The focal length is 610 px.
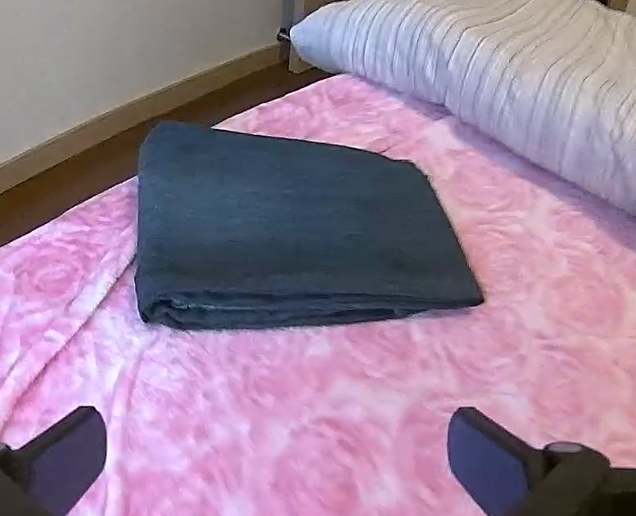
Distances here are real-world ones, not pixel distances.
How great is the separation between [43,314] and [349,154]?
0.395 metres

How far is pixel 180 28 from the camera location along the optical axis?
165.4 centimetres

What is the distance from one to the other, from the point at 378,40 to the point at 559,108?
0.944 ft

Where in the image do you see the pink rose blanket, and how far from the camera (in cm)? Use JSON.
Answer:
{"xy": [580, 321], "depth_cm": 62.3}

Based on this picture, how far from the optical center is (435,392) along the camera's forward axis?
53.0 centimetres

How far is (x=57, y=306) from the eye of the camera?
20.15 inches

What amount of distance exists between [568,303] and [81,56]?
1.332 meters

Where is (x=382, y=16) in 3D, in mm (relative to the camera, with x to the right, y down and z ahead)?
(99, -361, 862)

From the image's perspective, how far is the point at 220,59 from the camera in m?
1.851

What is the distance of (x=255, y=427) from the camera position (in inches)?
18.56

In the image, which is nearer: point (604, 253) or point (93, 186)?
point (604, 253)

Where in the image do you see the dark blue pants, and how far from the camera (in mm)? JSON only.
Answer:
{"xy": [295, 232], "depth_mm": 597}

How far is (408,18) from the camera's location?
84.0cm

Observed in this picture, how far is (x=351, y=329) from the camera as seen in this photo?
0.566 m

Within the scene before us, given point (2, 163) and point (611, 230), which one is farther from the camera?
point (2, 163)

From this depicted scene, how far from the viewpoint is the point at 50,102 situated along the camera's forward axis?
1.456m

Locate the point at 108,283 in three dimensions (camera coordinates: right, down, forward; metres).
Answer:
(-0.193, 0.023, 0.540)

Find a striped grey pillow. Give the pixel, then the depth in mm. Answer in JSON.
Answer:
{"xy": [525, 75], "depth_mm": 764}

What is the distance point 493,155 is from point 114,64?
3.754ft

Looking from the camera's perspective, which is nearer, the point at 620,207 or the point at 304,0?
the point at 620,207
